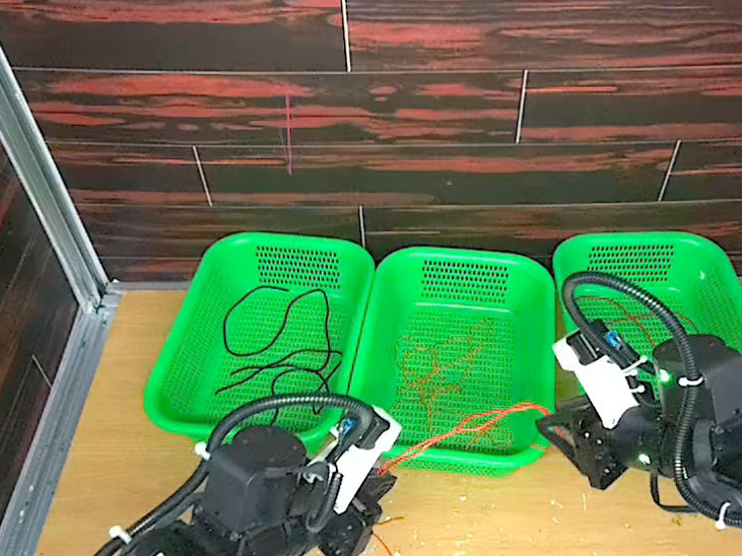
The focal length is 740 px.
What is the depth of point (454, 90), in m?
0.973
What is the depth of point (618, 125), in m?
1.013
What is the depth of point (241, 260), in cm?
116.3
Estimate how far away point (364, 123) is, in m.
1.002
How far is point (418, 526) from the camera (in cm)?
96.1
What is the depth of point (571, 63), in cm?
93.7
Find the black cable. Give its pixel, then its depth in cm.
(279, 363), 112.0 cm
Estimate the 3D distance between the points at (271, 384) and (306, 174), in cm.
30.7
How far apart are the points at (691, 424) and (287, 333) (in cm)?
71.2
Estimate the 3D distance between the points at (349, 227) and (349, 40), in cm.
30.6
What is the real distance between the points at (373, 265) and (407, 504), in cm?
36.4
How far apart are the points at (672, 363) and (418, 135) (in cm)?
56.7
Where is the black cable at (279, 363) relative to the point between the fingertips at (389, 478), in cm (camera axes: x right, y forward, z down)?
-17.8, 37.6, -11.3
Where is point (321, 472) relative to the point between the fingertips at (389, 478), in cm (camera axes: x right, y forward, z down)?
-5.8, -8.0, -1.8
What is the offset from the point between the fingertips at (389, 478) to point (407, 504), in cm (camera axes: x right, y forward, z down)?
1.6, 24.5, 7.4
